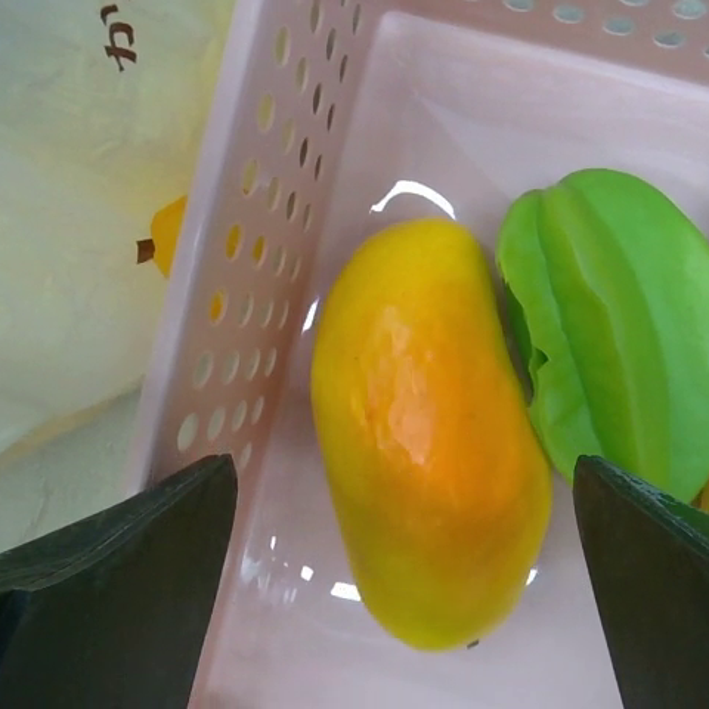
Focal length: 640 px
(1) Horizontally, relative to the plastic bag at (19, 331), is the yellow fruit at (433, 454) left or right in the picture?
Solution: Right.
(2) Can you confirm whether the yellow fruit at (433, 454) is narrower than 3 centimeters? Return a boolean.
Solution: False
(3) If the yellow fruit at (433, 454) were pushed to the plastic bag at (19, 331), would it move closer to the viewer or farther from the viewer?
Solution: Closer.
